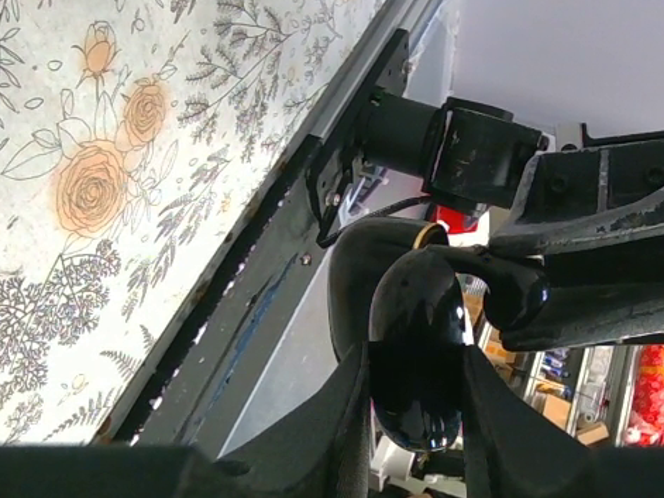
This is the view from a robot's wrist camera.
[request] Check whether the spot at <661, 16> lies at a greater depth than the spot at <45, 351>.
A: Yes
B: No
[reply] A
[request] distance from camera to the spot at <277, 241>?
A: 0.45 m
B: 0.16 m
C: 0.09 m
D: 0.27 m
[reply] A
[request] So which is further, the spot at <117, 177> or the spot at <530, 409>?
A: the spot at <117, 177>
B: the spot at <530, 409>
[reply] A
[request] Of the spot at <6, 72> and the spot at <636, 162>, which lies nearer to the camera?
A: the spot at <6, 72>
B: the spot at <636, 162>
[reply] B
